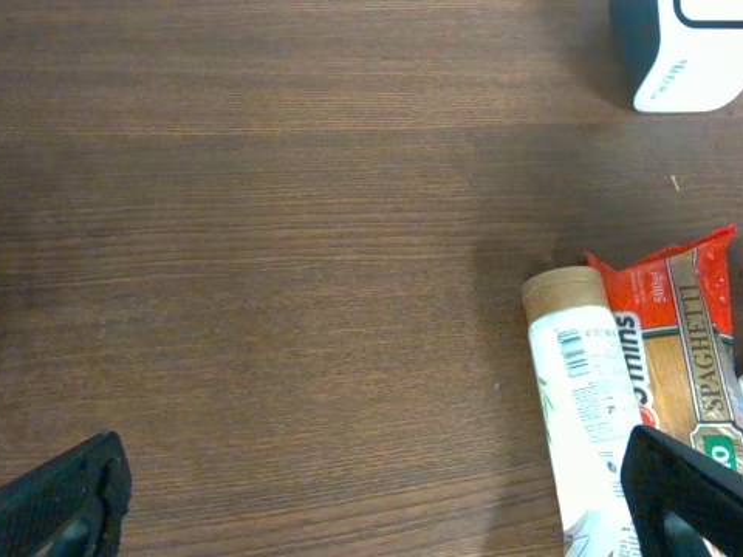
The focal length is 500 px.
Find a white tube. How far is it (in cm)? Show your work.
Location: (592, 418)
Opposite edges: (544, 421), (636, 405)
Span in the image = √((636 − 544)² + (421 − 405)²) = 93 px
Actual span ≈ 4.9 cm
Depth = focal length × actual span / span in the image = 500 × 4.9 / 93 = 26.3 cm
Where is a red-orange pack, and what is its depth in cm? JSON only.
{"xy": [667, 293], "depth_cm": 29.3}
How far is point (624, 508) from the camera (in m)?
0.254
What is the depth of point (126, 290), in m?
0.313
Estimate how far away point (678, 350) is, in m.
0.280
